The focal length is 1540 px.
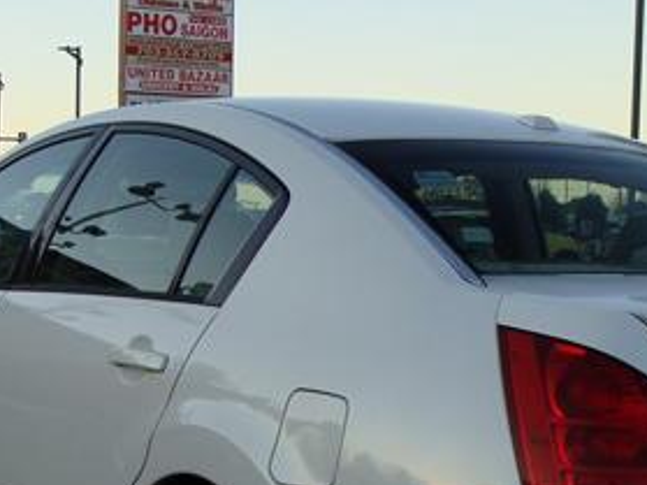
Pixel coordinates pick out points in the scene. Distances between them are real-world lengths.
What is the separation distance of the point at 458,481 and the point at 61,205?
6.28 feet

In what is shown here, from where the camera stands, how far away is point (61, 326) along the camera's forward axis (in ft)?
12.4

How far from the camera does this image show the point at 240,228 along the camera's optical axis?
343cm

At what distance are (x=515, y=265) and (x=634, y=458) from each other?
728mm

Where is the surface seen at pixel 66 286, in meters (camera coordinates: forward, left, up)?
(3.92, 0.64, -0.11)

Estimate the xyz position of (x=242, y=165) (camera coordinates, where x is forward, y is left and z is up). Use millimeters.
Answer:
(3543, 181, 171)

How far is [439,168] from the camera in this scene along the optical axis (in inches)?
135

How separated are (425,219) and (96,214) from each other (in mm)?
1185

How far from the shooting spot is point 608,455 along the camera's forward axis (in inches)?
97.2

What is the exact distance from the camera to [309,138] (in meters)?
3.46

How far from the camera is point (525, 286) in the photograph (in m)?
2.88

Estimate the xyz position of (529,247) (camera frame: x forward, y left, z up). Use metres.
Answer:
(3.27, -0.44, -0.01)

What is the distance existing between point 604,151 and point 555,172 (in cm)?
28

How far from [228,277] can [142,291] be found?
0.35 m

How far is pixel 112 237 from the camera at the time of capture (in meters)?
3.87

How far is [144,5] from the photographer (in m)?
18.2

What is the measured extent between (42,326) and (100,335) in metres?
0.31

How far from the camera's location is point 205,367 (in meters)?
3.19
